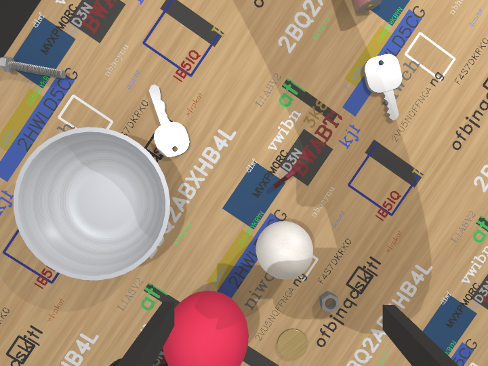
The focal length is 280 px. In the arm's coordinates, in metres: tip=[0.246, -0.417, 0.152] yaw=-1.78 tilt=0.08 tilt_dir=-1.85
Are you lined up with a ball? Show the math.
Ball: pixel (284, 250)
Where the gripper would land: (261, 262)
Error right in the image ≈ 0.011 m
Error up in the image ≈ 0.021 m
Image right, in the arm's axes = (cos(yaw), sin(yaw)) = (cos(-1.78), sin(-1.78)) = (-0.208, -0.978)
Image up, in the arm's axes = (-sin(yaw), cos(yaw)) = (0.978, -0.208)
Move = error right * image right + error up * image up = 0.011 * (-0.208, -0.978) + 0.021 * (0.978, -0.208) = (0.018, -0.015) m
Goal = tip + move = (0.246, -0.417) + (0.018, -0.015) = (0.264, -0.432) m
Distance to move = sqrt(0.018^2 + (-0.015)^2) = 0.023 m
Lined up (within 0.02 m)? 0.023 >= 0.02, so no
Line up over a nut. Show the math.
Nut: pixel (333, 305)
Where the gripper would land: (261, 262)
Error right in the image ≈ 0.056 m
Error up in the image ≈ -0.033 m
Image right, in the arm's axes = (cos(yaw), sin(yaw)) = (cos(-1.78), sin(-1.78)) = (-0.208, -0.978)
Image up, in the arm's axes = (-sin(yaw), cos(yaw)) = (0.978, -0.208)
Move = error right * image right + error up * image up = 0.056 * (-0.208, -0.978) + (-0.033) * (0.978, -0.208) = (-0.044, -0.048) m
Goal = tip + move = (0.246, -0.417) + (-0.044, -0.048) = (0.202, -0.465) m
Distance to move = sqrt((-0.044)^2 + (-0.048)^2) = 0.065 m
Lined up to begin with (within 0.02 m)? 0.065 >= 0.02, so no
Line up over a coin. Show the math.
Coin: pixel (292, 343)
Where the gripper would land: (261, 262)
Error right in the image ≈ 0.025 m
Error up in the image ≈ -0.064 m
Image right, in the arm's axes = (cos(yaw), sin(yaw)) = (cos(-1.78), sin(-1.78)) = (-0.208, -0.978)
Image up, in the arm's axes = (-sin(yaw), cos(yaw)) = (0.978, -0.208)
Move = error right * image right + error up * image up = 0.025 * (-0.208, -0.978) + (-0.064) * (0.978, -0.208) = (-0.068, -0.011) m
Goal = tip + move = (0.246, -0.417) + (-0.068, -0.011) = (0.178, -0.428) m
Distance to move = sqrt((-0.068)^2 + (-0.011)^2) = 0.069 m
Lined up to begin with (within 0.02 m)? 0.069 >= 0.02, so no
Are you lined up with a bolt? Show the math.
Bolt: pixel (287, 176)
Where the gripper would land: (261, 262)
Error right in the image ≈ 0.020 m
Error up in the image ≈ 0.067 m
Image right, in the arm's axes = (cos(yaw), sin(yaw)) = (cos(-1.78), sin(-1.78)) = (-0.208, -0.978)
Image up, in the arm's axes = (-sin(yaw), cos(yaw)) = (0.978, -0.208)
Move = error right * image right + error up * image up = 0.020 * (-0.208, -0.978) + 0.067 * (0.978, -0.208) = (0.061, -0.033) m
Goal = tip + move = (0.246, -0.417) + (0.061, -0.033) = (0.307, -0.450) m
Distance to move = sqrt(0.061^2 + (-0.033)^2) = 0.069 m
Lined up (within 0.02 m)? 0.069 >= 0.02, so no
